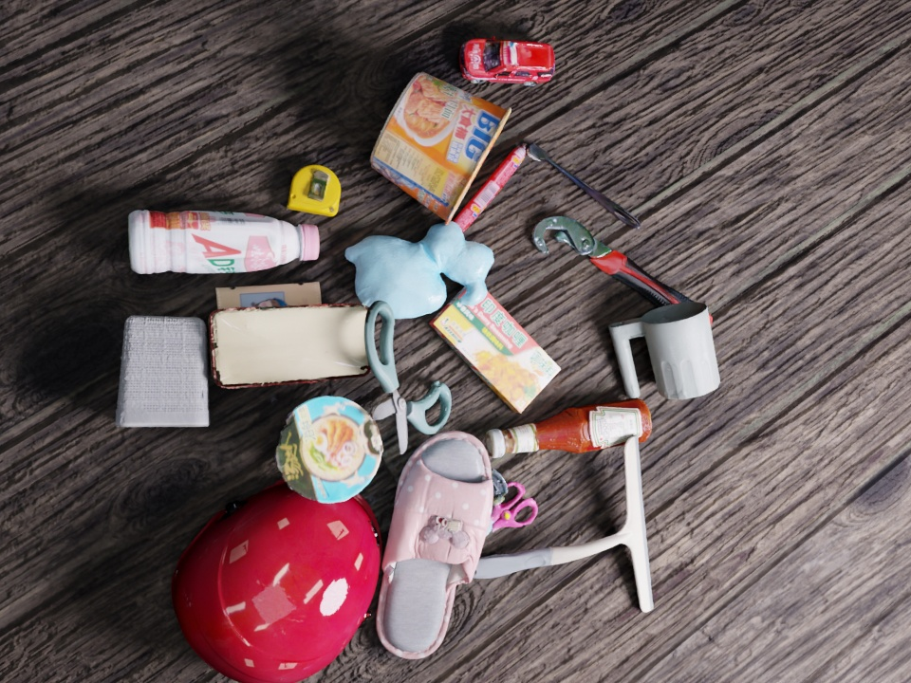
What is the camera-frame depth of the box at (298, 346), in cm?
94.3
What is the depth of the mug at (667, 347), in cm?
109.8
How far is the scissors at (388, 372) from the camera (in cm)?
97.8
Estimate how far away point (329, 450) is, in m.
0.899
